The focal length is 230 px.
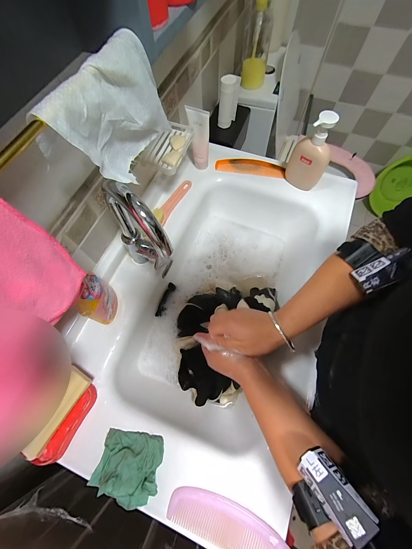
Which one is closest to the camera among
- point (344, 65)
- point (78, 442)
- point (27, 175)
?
point (27, 175)

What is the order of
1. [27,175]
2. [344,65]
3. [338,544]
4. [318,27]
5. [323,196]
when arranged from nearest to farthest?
[338,544] → [27,175] → [323,196] → [318,27] → [344,65]

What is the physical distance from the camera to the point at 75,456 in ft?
1.261

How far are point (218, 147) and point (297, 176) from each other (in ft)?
0.812

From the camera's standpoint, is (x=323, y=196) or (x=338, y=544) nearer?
(x=338, y=544)

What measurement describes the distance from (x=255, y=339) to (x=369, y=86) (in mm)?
1572

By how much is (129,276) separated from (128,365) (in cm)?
21.2

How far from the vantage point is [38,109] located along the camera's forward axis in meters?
0.202

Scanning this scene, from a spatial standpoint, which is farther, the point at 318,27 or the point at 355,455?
the point at 318,27

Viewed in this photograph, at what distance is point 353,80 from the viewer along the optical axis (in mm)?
1182

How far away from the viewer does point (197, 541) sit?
341 mm

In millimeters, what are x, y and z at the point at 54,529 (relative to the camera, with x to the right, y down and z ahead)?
(-244, 411, 364)

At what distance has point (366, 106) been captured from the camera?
1.262 m

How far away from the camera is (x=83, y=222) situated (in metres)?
0.417

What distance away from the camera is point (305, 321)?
31.1 cm

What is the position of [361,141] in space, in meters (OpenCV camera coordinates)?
(0.964, -0.829, 1.404)

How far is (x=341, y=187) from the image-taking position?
1.912 feet

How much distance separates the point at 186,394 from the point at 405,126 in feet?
5.700

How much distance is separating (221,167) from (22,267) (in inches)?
21.79

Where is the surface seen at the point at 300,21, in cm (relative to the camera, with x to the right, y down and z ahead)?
(40.9, -109.6, 98.0)

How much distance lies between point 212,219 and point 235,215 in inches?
2.67

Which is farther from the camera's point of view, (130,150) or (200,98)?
(200,98)

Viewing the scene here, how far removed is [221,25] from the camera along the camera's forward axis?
2.150 feet
